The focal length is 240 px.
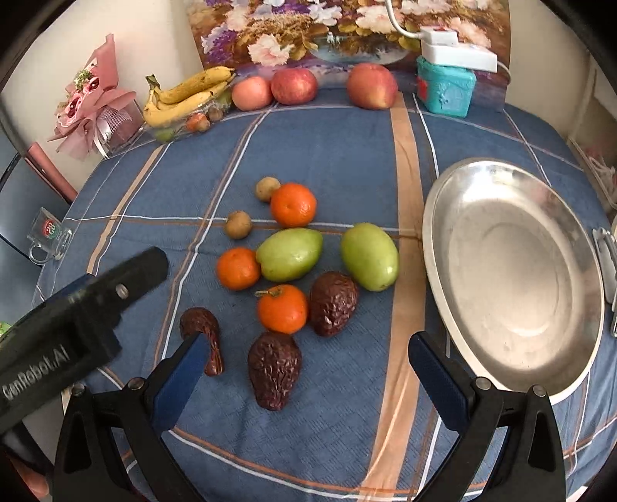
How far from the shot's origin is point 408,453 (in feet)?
0.37

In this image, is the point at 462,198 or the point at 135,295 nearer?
the point at 135,295

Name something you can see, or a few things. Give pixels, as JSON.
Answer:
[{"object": "steel plate", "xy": [513, 278]}]

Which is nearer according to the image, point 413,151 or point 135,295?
point 135,295

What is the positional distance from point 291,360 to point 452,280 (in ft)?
0.44

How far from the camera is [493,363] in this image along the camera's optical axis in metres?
0.12

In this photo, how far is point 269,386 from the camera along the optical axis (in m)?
0.14

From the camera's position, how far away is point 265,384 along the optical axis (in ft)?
0.45

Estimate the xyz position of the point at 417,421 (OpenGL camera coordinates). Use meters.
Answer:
(0.075, -0.107, -0.122)

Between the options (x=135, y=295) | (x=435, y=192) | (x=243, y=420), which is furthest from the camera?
(x=435, y=192)

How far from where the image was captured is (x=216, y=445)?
0.442 ft

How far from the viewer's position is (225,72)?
274mm

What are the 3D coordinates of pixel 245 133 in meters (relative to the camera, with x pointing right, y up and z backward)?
(-0.091, 0.192, -0.298)

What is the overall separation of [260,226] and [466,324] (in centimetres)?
19.6

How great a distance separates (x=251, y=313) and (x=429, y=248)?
141 millimetres

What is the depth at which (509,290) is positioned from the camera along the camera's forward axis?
0.481ft

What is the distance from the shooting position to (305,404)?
14.4 centimetres

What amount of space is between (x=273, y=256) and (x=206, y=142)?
10.88 inches
